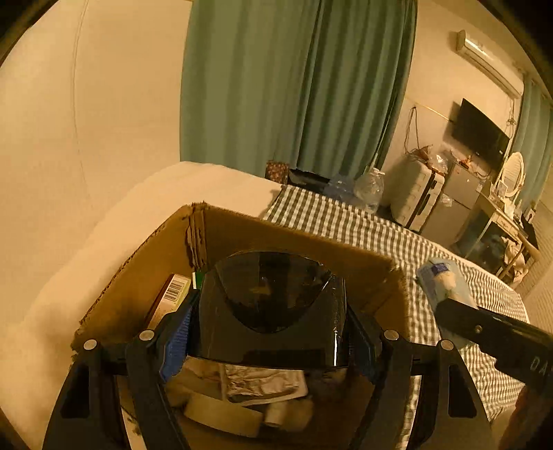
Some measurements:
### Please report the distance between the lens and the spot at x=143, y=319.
About 7.7 in.

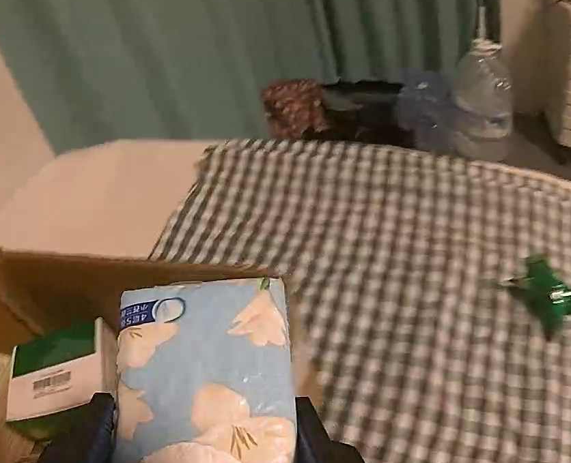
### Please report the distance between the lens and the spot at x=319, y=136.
About 63.8 in.

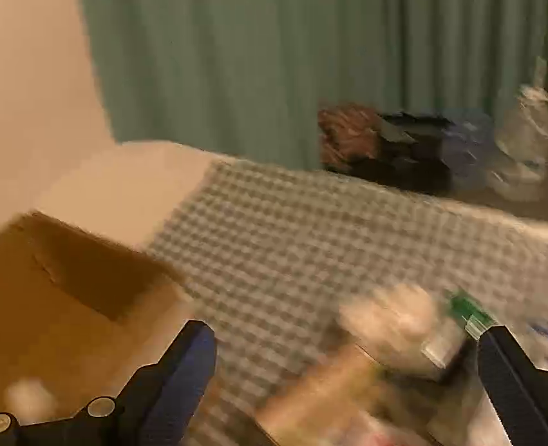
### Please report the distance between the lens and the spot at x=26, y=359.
About 15.1 in.

